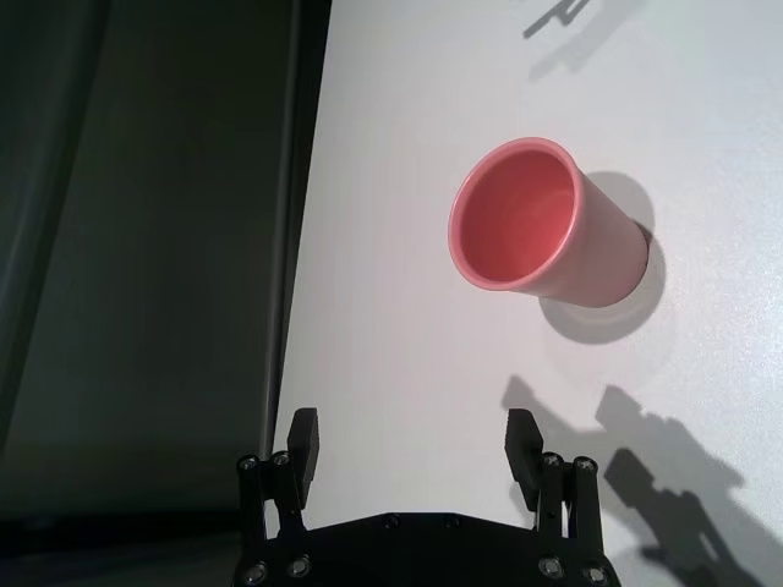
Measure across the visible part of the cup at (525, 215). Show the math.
Physical span ≈ 10.2 cm
Edge pixels: (452, 203), (650, 237)
Span in the image = √((650 - 452)² + (237 - 203)²) = 201 px
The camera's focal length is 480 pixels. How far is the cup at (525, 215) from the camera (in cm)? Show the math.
Depth = focal length · physical span / span in the image = 480 · 10.2 / 201 = 24.4 cm
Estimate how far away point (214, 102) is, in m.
1.029
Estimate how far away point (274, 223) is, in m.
1.051
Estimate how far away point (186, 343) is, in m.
0.857
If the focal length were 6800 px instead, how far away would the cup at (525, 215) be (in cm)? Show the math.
Depth = focal length · physical span / span in the image = 6800 · 10.2 / 201 = 345.1 cm
